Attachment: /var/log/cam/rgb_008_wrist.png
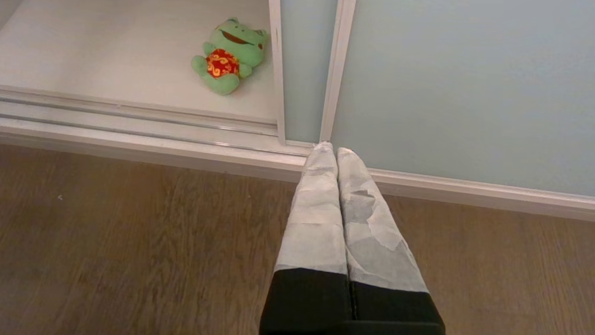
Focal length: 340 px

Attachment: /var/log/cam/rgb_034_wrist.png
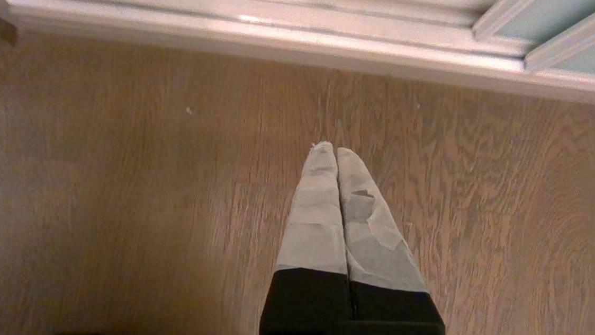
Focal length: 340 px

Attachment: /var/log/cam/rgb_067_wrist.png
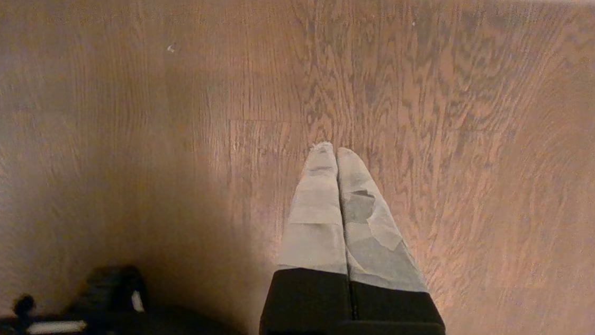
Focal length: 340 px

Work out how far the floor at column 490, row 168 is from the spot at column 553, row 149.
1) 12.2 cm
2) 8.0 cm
1
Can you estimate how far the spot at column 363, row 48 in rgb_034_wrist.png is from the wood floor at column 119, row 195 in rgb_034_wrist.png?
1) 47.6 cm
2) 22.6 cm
1
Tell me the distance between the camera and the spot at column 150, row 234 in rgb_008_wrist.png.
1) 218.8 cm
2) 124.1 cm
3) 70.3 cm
3
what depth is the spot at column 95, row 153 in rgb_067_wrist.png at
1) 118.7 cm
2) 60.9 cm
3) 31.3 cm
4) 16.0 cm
2
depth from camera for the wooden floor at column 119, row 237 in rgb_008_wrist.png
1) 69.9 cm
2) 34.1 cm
1
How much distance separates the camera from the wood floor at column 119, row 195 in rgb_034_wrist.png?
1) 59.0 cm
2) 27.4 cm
1
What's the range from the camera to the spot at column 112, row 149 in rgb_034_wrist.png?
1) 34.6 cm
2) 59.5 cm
2
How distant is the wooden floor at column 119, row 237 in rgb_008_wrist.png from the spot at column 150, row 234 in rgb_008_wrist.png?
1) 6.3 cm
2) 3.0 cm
1
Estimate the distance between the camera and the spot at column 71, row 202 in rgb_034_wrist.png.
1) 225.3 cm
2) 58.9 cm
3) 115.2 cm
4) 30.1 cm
2
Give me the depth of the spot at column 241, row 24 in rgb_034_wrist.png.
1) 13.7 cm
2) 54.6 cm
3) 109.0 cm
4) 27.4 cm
2
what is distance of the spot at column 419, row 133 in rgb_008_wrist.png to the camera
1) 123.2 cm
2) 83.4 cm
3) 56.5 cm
3
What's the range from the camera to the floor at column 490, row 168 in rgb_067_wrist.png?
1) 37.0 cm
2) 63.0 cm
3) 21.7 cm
2
